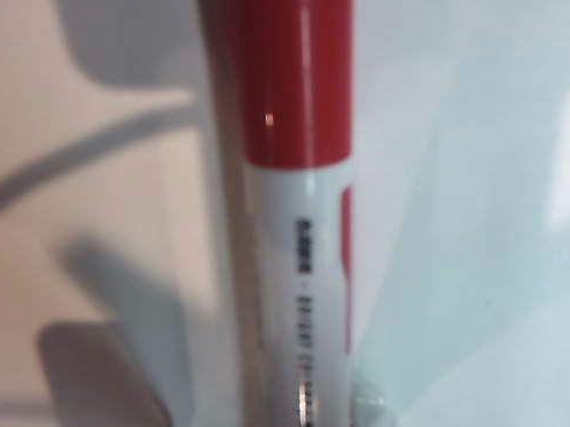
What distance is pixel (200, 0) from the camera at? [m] The depth is 0.078m.
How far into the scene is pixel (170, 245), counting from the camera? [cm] Depth: 9.6cm.
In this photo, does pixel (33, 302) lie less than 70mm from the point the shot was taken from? no
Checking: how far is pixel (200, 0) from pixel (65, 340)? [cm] I get 7.0cm.
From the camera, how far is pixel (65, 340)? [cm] Close to 10.7cm.
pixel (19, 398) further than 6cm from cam yes
